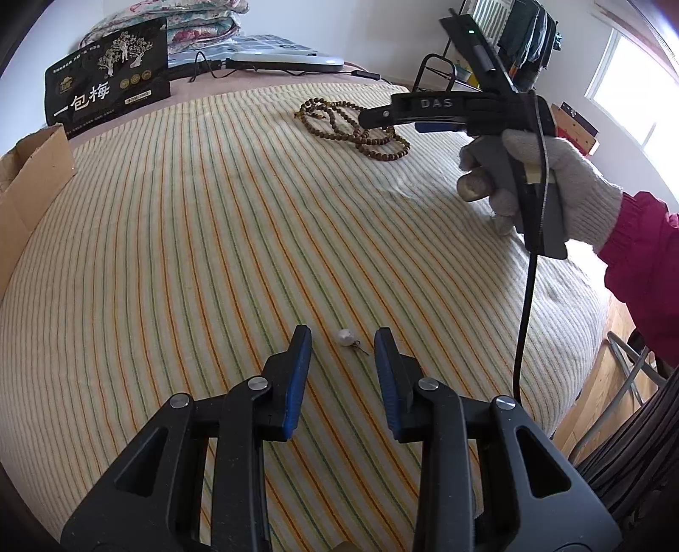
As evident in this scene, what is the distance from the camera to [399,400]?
71mm

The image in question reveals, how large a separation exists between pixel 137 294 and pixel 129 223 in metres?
0.06

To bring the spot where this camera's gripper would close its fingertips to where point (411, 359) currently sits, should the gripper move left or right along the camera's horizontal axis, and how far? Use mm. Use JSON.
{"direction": "right", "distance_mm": 27}

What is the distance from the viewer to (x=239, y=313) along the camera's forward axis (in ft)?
0.42

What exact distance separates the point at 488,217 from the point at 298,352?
222 mm

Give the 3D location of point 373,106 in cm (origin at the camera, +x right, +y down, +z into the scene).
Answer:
(4.7, -23.1, 32.4)

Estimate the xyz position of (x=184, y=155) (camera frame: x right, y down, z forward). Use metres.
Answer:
(-0.142, -0.102, 0.192)

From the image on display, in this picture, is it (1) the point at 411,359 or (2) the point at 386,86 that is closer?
(1) the point at 411,359

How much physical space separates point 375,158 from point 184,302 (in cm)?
20.6

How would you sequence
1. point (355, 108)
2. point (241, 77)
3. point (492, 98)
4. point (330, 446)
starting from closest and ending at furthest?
point (330, 446), point (492, 98), point (355, 108), point (241, 77)

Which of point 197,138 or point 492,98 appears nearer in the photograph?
point 492,98

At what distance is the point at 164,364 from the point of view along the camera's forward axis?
0.10 metres

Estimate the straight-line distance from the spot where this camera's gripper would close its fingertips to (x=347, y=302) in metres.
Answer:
0.02

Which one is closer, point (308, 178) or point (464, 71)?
point (308, 178)

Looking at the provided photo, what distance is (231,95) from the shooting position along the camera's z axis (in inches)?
11.12

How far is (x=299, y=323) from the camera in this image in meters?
0.13

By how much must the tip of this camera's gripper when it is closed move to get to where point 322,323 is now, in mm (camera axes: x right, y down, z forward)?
(-9, -6, 3)

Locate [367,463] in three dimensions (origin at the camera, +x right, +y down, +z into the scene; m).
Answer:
(0.012, 0.091, 0.096)

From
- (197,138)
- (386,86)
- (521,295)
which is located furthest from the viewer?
(386,86)

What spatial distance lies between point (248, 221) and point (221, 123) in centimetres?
16.1

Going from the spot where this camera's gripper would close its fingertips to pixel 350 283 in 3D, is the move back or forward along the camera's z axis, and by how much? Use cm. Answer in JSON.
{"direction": "forward", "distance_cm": 2.0}

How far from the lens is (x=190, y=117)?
23.6cm

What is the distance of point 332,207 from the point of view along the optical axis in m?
0.18

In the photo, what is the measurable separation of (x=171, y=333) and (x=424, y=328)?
0.14 meters

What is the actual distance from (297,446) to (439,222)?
18.6 cm

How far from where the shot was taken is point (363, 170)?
0.725 feet

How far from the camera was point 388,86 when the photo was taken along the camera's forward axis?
1.383ft
